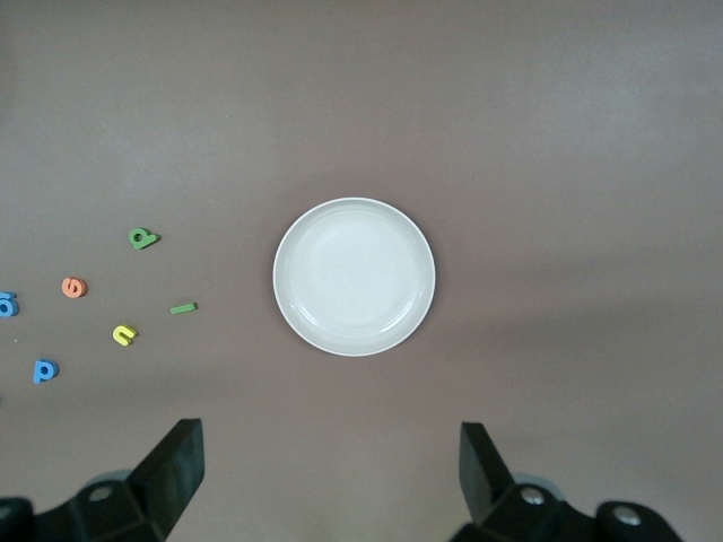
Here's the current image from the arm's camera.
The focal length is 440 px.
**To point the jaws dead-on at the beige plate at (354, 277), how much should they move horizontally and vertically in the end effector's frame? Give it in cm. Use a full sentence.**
Pointing the fingers straight at the beige plate calls for a shift of 0.2 cm to the right and 0.9 cm up.

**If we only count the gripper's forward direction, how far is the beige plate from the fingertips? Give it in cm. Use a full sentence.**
Counting only the direction the gripper points, the beige plate is ahead of the jaw tips by 39.5 cm.

